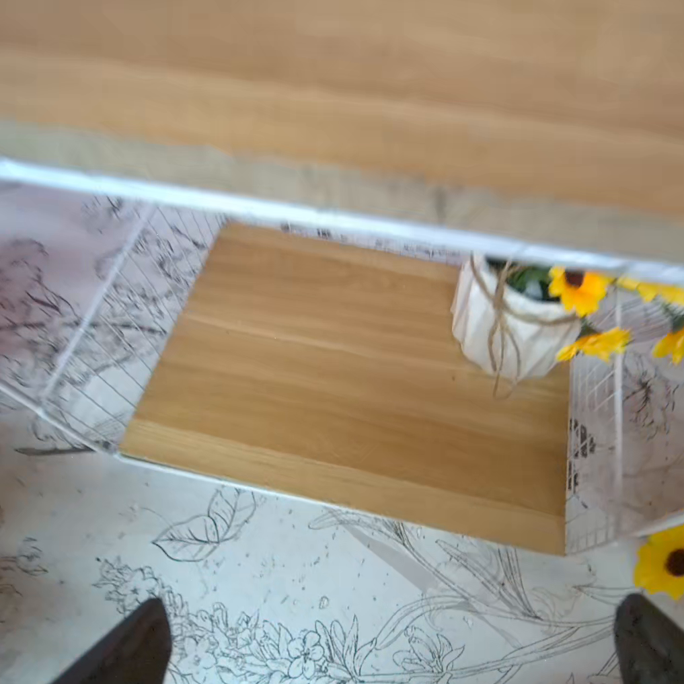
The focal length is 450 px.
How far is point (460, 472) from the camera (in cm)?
29.8
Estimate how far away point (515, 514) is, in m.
0.286
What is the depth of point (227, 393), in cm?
31.6
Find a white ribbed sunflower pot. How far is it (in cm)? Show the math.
Pixel: (513, 335)
Edges: (455, 296), (556, 358)
Size in pixels = sqrt((556 - 455)**2 + (358 - 296)**2) = 119 px
Actual size ~ 7.7 cm
Distance from the camera = focal length * actual size / size in pixels = 450 * 7.7 / 119 = 29.1 cm
